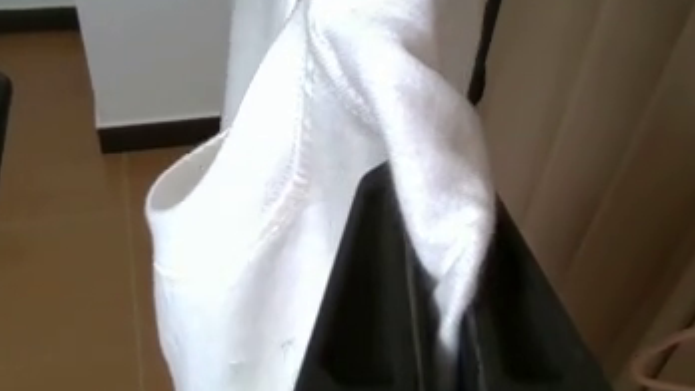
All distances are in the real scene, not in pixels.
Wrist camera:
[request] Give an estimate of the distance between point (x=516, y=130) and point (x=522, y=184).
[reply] About 11 cm.
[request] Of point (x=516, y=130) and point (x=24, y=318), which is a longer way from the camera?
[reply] Point (x=24, y=318).
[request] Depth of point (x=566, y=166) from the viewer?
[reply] About 113 cm.
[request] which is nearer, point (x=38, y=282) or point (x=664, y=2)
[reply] Point (x=664, y=2).
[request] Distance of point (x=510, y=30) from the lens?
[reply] About 124 cm.
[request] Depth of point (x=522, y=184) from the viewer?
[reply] About 129 cm.
